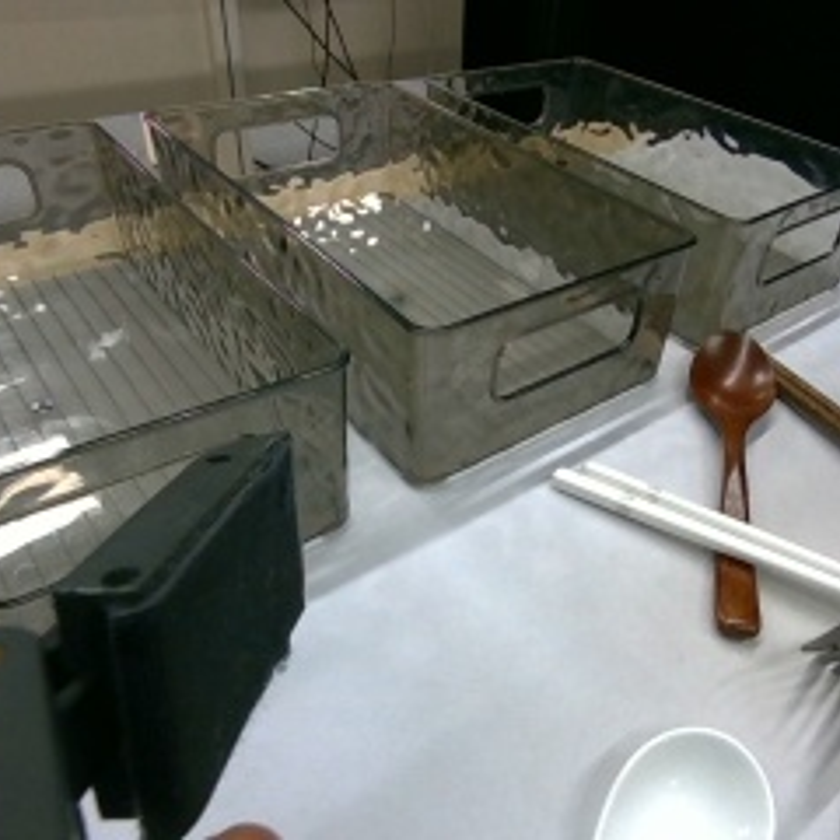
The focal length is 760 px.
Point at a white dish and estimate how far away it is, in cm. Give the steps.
Position in the image: (687, 792)
Endpoints: (614, 784), (768, 784)
Size in pixels = 768 − 614 = 154 px
Physical size ≈ 4.2 cm
Distance = focal length × physical size ÷ size in pixels = 760 × 4.2 ÷ 154 = 20.7 cm
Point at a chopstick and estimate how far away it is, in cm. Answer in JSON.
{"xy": [600, 484], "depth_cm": 32.1}
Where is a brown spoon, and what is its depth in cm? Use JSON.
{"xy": [736, 390], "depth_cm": 35.6}
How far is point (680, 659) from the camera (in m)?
0.26
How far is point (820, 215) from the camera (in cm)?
41.1
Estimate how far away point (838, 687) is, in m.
0.26
